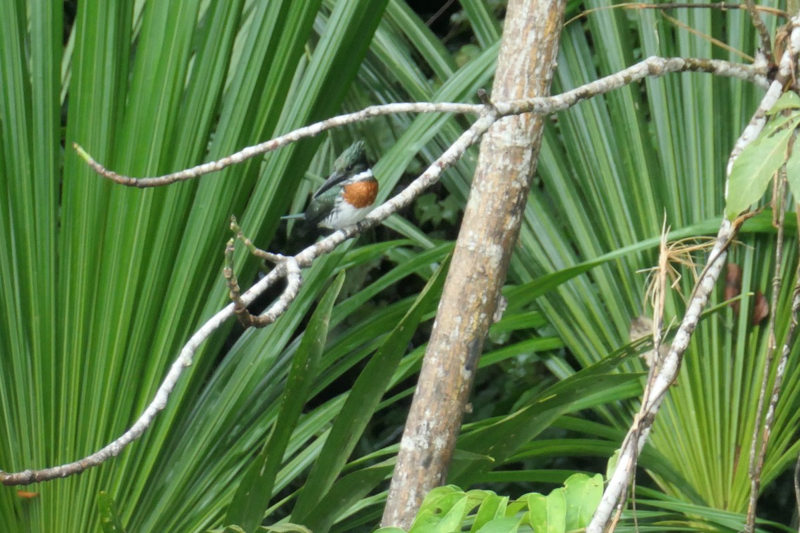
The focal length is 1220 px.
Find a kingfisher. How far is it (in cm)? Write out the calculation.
Location: (343, 192)
Opposite edges: (317, 226), (365, 152)
Span in the image = sqrt((365 - 317)^2 + (226 - 152)^2) = 88 px
Real span ≈ 13.0 cm
Depth = focal length * real span / span in the image = 1220 * 13.0 / 88 = 180.2 cm
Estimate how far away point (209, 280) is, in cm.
130.7
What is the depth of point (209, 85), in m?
1.269
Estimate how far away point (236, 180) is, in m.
1.291
